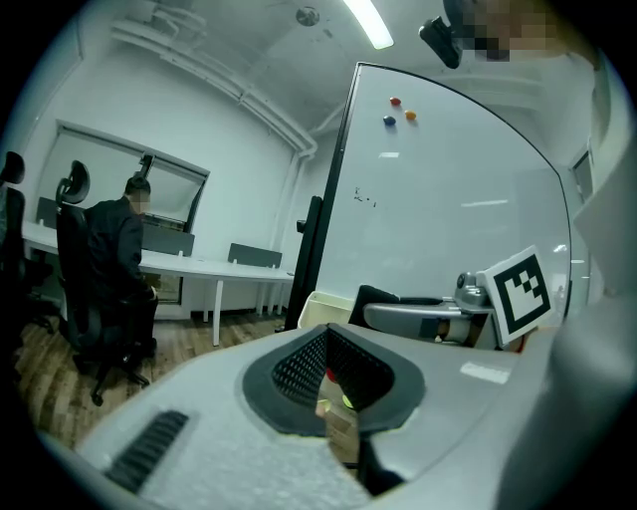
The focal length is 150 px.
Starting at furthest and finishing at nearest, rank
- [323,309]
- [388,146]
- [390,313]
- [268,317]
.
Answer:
[268,317] → [388,146] → [323,309] → [390,313]

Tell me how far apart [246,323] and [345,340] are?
219.9 cm

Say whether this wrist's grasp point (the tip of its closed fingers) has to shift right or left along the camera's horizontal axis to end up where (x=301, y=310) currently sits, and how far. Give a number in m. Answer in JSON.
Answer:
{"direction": "left", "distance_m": 0.044}

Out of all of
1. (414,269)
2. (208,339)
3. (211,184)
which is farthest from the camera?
(211,184)

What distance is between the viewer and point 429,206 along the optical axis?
9.66 inches

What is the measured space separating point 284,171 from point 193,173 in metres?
1.323

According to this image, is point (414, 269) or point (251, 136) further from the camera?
point (251, 136)

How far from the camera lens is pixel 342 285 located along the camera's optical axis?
257mm

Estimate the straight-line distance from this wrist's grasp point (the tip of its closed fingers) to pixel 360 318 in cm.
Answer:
7.4

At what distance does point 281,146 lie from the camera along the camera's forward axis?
2.075 meters

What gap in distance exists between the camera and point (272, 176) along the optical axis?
82.04 inches

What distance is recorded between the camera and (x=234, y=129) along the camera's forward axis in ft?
4.855

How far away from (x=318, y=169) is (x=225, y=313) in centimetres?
260.9

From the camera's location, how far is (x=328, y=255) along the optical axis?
10.40 inches

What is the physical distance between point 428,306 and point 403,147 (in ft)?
1.033

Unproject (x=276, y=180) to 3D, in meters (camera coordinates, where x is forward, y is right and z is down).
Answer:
(2.151, -0.702, -1.124)

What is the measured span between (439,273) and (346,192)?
0.230 m

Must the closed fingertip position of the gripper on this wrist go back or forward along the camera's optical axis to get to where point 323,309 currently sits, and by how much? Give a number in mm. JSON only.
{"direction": "forward", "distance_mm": 101}

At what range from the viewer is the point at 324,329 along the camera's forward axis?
9.8 cm

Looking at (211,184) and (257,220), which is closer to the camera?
(211,184)

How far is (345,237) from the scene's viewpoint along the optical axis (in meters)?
0.262

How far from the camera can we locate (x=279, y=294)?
2450 millimetres

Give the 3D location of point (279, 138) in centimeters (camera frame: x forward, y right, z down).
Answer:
(201.4, -67.4, -182.2)

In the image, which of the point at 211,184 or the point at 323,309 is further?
the point at 211,184

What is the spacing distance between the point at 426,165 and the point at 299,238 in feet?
6.990

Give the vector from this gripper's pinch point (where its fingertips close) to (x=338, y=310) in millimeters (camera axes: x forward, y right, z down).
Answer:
(102, 18, 31)

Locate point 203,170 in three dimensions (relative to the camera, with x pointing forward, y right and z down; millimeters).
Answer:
(1382, -1400, -978)
